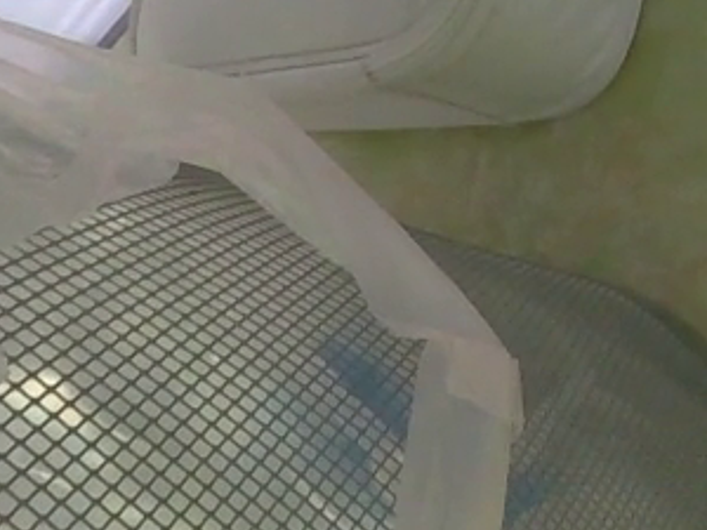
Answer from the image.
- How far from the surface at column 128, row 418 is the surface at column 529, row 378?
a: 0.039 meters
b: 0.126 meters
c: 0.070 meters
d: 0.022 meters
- b
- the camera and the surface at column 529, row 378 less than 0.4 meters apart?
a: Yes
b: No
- a
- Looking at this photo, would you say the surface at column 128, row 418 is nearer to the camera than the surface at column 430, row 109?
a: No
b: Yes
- b
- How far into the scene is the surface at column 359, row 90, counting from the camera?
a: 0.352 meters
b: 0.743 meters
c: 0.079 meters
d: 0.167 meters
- a
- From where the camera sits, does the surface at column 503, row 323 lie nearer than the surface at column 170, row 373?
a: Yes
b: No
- b
